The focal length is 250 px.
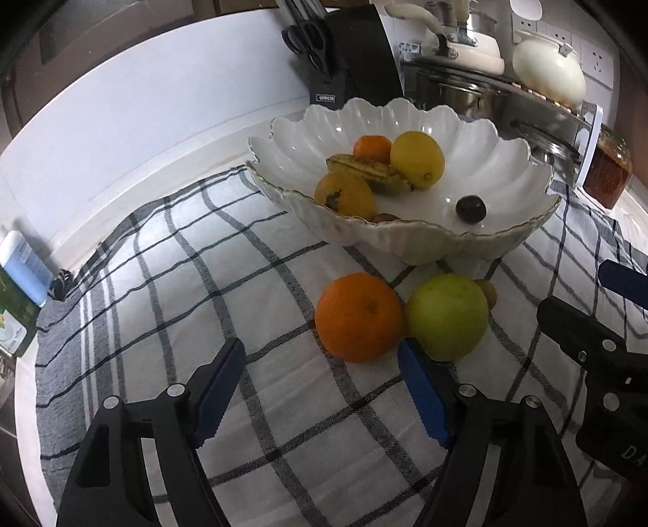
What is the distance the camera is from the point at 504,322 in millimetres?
136

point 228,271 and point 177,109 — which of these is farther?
point 177,109

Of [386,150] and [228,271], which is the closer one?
[228,271]

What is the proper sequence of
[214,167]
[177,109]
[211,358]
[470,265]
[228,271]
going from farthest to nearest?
[214,167], [177,109], [228,271], [470,265], [211,358]

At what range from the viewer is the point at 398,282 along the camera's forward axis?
0.169 meters

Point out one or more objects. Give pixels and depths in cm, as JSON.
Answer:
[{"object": "green apple", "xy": [446, 316], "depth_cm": 10.8}, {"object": "grey-and-white checked cloth", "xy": [170, 284], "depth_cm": 19.4}]

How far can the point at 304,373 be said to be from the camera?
136 mm

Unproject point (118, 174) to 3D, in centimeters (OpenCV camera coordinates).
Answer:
(-30.1, -15.0, 25.6)

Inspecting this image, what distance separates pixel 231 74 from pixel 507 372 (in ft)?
1.540

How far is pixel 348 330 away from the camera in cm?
11.4

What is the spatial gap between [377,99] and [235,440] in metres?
0.437

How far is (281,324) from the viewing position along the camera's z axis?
158 mm

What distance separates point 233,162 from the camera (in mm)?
345

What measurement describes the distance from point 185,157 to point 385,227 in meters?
0.339

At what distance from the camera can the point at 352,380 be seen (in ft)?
0.428

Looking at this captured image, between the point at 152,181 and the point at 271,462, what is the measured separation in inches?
14.83

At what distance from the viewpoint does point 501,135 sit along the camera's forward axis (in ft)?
1.177

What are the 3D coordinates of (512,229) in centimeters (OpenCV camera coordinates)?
(9.6, -2.3, 9.6)
